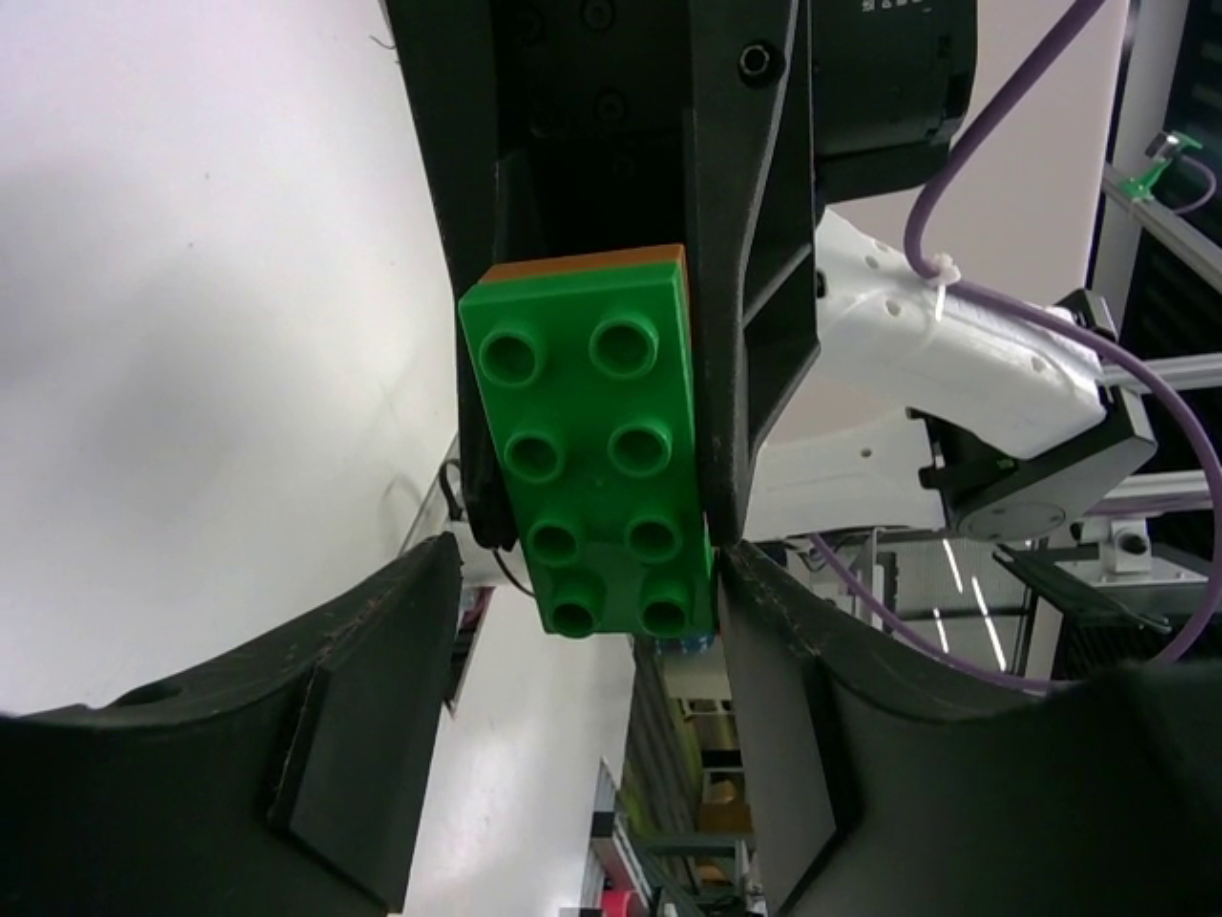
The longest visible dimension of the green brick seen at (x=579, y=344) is 63 millimetres.
